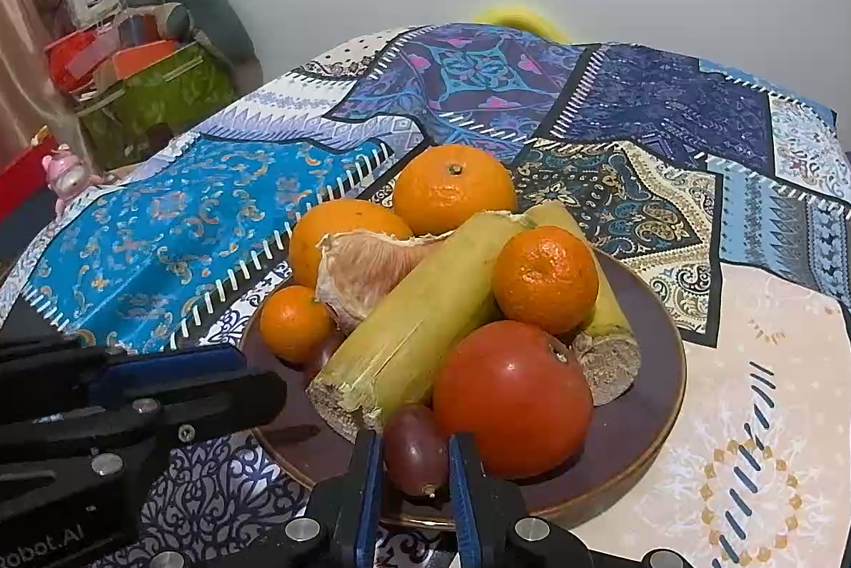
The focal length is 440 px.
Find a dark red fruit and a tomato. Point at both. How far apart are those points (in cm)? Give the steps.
Dark red fruit: at (417, 463), depth ≈ 12.1 cm
Tomato: at (513, 399), depth ≈ 12.1 cm
Gap across the image ≈ 3.2 cm
Depth gap = 12.1 - 12.1 = 0.0 cm
Straight-line distance = sqrt(gap across the image^2 + depth gap^2) = sqrt(3.2^2 + 0.0^2) = 3.2 cm
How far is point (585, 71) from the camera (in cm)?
38.5
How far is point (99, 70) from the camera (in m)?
0.939
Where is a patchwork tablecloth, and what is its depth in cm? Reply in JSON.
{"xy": [781, 438], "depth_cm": 13.9}
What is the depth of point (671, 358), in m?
0.158
